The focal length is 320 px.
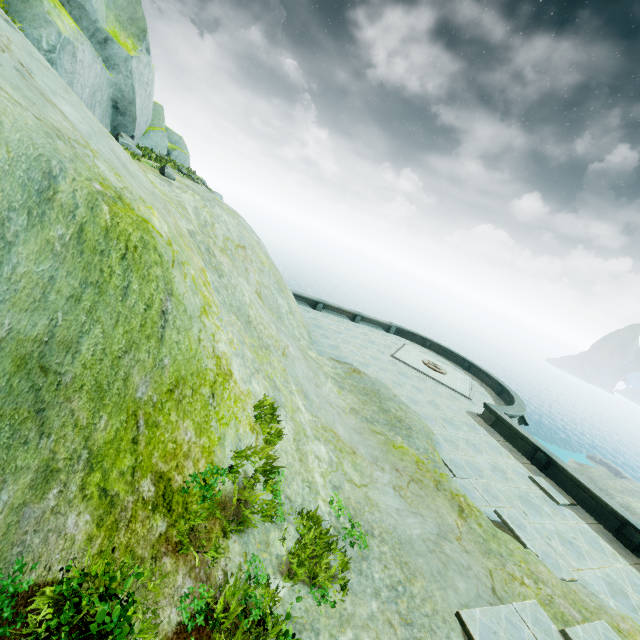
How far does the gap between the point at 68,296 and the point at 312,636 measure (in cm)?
563

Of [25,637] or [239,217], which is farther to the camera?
[239,217]

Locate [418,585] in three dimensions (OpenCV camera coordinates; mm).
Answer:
(1908, 5143, 6199)

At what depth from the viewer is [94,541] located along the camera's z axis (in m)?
3.62

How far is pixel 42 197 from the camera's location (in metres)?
3.56

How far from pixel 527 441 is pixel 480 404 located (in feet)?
15.7

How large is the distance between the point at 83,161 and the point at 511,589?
11217mm

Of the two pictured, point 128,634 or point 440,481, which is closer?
point 128,634

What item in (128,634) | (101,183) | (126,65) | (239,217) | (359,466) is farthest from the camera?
(239,217)

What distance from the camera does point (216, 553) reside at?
4.46 m

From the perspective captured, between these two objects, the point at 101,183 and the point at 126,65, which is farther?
the point at 126,65

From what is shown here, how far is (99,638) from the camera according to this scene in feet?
10.9

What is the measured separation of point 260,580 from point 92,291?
184 inches

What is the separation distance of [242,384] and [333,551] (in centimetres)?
334

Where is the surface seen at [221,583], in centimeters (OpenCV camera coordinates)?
(-135, 362, 440)

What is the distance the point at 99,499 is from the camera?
3.74m

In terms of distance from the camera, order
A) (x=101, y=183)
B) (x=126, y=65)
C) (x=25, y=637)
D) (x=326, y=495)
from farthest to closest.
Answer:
(x=126, y=65)
(x=326, y=495)
(x=101, y=183)
(x=25, y=637)

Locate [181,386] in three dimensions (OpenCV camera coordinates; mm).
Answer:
(-2041, 980, 4715)

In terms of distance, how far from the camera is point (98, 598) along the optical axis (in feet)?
10.5

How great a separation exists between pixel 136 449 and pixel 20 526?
1.18 meters

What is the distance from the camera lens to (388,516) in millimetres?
7547

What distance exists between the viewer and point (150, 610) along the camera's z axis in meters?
3.74

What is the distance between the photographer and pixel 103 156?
16.6 ft
